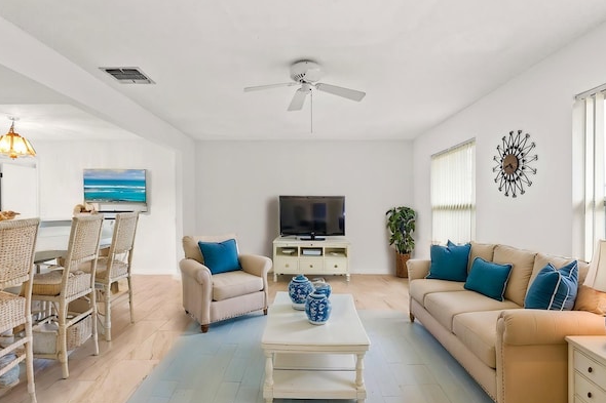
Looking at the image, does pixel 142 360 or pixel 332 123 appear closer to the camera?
pixel 142 360

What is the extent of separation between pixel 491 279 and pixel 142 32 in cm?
322

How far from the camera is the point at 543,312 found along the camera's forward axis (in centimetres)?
188

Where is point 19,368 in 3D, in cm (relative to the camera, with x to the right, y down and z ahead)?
(-211, 124, 245)

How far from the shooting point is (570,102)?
8.23 ft

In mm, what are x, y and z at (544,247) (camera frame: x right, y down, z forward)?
(1993, 382, 2782)

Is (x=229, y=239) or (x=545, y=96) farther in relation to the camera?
(x=229, y=239)

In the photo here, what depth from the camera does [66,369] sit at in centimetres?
235

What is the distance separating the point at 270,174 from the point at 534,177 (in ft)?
13.0

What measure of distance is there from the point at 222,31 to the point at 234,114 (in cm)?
203

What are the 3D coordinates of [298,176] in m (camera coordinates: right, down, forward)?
(-0.08, -0.43, 5.93)

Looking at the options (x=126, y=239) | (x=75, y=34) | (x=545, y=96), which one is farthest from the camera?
(x=126, y=239)

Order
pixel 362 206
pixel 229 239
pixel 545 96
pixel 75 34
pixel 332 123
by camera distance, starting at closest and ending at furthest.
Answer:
1. pixel 75 34
2. pixel 545 96
3. pixel 229 239
4. pixel 332 123
5. pixel 362 206

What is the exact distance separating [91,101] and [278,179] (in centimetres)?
333

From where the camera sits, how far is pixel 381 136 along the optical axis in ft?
18.6

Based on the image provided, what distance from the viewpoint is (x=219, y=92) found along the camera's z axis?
3467mm

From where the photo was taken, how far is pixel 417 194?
18.8ft

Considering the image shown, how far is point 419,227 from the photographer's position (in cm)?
561

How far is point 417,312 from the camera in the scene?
10.9 feet

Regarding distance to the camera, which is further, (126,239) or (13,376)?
(126,239)

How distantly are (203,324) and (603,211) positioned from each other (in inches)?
131

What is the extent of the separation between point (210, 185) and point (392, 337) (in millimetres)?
4086

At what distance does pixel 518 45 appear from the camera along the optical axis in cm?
251
